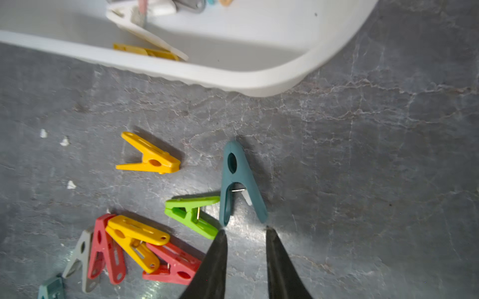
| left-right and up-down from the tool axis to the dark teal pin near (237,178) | Left 5 mm, up 15 mm. |
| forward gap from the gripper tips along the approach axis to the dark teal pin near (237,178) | 33 mm. |
